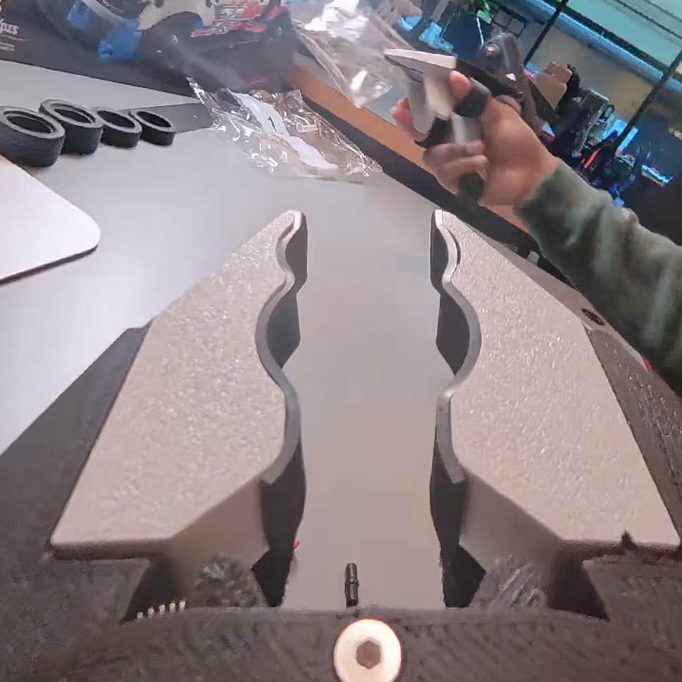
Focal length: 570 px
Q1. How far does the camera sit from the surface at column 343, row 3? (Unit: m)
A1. Estimated at 0.473 m.

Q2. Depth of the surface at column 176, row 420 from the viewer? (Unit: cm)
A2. 8.1 cm, roughly.

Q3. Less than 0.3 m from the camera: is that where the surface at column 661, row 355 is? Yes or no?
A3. no

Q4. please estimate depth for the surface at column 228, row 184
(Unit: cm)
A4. 50.3 cm from the camera.

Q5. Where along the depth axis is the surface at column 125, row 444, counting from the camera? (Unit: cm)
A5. Close to 7.8 cm.

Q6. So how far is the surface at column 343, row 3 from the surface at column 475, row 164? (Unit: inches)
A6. approx 7.4 in

